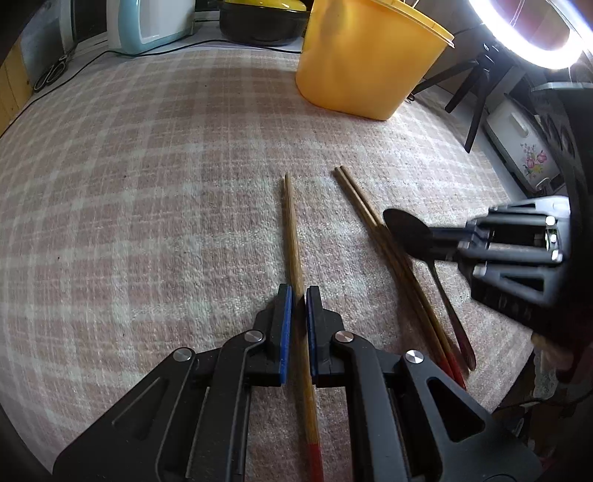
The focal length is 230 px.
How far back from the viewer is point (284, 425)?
9.2 centimetres

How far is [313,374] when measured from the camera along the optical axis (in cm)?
6.6

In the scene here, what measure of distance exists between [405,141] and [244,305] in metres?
0.244

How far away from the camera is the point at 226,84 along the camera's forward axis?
0.648 feet

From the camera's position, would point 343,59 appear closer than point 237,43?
Yes

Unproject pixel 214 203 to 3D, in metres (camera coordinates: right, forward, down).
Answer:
(-0.053, 0.138, -0.020)

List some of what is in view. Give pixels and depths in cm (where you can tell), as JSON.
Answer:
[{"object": "checked pink cloth", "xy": [148, 185], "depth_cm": 13.0}, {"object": "yellow plastic container", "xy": [367, 63], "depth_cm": 15.8}, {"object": "white appliance", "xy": [519, 144]}, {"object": "single wooden chopstick", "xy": [291, 222], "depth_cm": 14.5}, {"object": "dark metal spoon", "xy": [404, 230], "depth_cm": 15.5}]

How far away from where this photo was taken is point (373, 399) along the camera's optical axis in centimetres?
4.7

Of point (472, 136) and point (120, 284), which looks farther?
point (472, 136)

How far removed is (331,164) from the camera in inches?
7.06

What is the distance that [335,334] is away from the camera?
7.9cm

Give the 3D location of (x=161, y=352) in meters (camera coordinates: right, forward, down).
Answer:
(-0.072, 0.093, 0.062)

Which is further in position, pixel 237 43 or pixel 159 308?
pixel 237 43

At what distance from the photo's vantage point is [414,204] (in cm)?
18.8

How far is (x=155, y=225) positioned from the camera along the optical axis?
0.397 feet

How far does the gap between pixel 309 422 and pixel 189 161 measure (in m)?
0.185

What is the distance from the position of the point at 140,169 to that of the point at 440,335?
0.828ft

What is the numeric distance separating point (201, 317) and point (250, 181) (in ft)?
0.306
